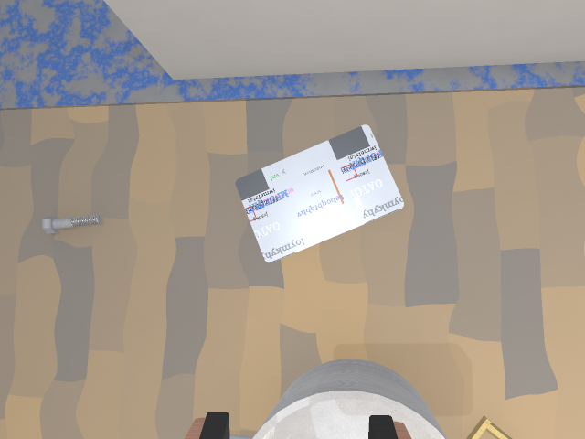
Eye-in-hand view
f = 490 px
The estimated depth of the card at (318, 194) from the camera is 28.7 centimetres.
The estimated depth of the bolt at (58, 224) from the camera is 29.8 centimetres.
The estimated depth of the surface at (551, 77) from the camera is 92.8 centimetres.
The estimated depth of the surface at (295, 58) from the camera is 92.6 centimetres.
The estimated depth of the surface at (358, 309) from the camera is 27.6 centimetres.
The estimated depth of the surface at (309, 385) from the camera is 21.5 centimetres.
